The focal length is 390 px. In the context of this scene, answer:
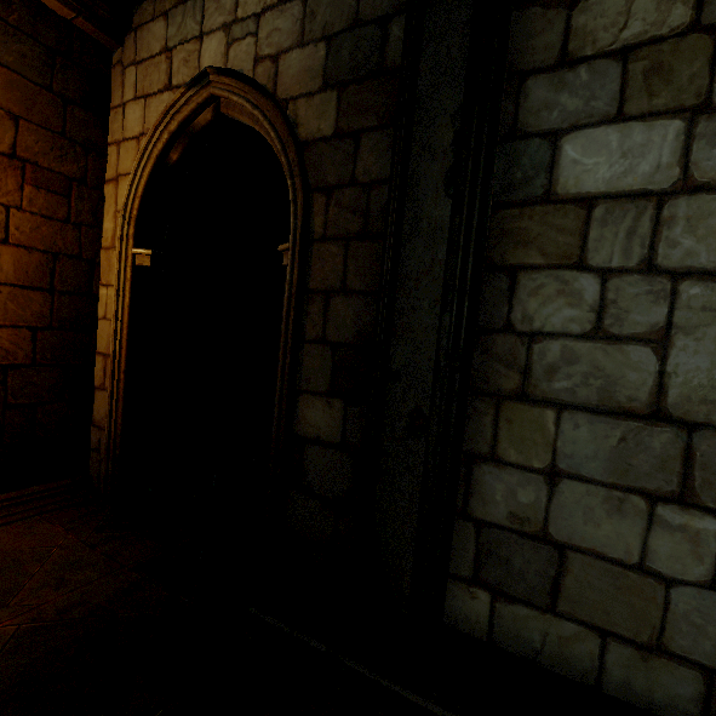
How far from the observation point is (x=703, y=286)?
1.76 metres

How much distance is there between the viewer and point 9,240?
3469 millimetres

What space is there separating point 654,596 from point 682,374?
3.56 feet

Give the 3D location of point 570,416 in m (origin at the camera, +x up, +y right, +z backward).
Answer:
(-0.31, 1.13, -2.01)

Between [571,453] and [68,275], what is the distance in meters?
4.53

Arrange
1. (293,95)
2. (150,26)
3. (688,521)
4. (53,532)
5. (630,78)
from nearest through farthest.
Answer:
(688,521) → (630,78) → (293,95) → (53,532) → (150,26)

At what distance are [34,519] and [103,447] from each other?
0.79 m

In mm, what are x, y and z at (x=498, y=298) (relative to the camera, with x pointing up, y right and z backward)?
(338, 811, -2202)

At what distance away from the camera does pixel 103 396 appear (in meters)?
4.09

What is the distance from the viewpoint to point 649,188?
1860 mm

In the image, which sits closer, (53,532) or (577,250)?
(577,250)

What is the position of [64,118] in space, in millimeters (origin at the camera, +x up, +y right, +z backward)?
(2222, -2708, -3729)

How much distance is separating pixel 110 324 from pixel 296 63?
296 centimetres

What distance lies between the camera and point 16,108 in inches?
135

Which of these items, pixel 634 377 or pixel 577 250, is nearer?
pixel 634 377

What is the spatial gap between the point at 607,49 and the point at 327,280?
1.96 m

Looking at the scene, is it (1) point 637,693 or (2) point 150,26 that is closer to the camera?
(1) point 637,693

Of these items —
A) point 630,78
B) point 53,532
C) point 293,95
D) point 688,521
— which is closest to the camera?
point 688,521

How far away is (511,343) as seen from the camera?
217 cm

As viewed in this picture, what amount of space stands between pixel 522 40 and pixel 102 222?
403cm

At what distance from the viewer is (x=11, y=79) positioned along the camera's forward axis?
339 cm

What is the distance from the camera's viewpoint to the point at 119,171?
13.0ft

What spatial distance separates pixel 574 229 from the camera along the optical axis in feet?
6.62
